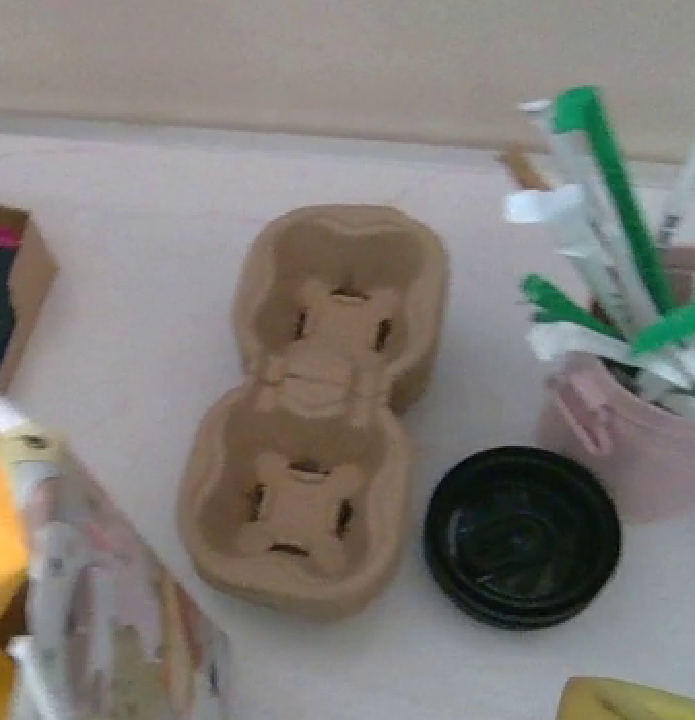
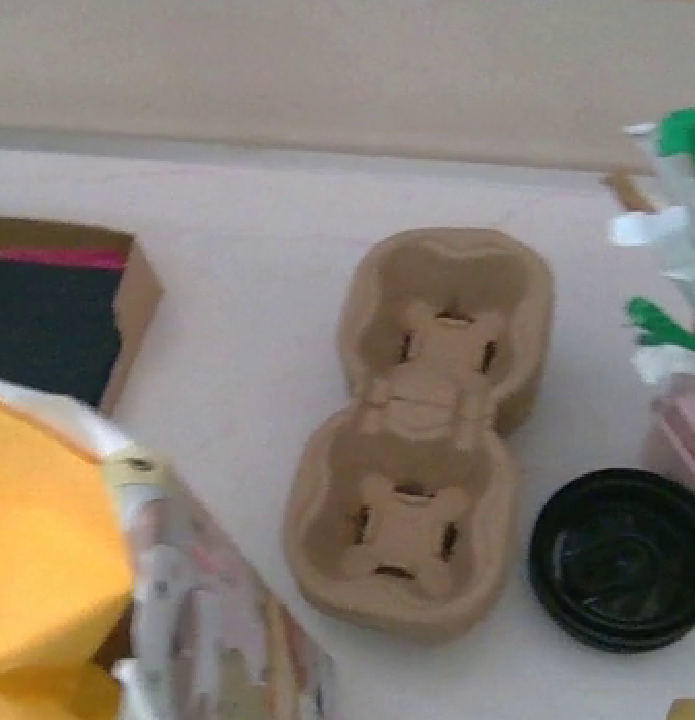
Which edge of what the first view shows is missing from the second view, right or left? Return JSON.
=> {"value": "right"}
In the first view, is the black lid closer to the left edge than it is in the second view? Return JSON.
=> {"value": "yes"}
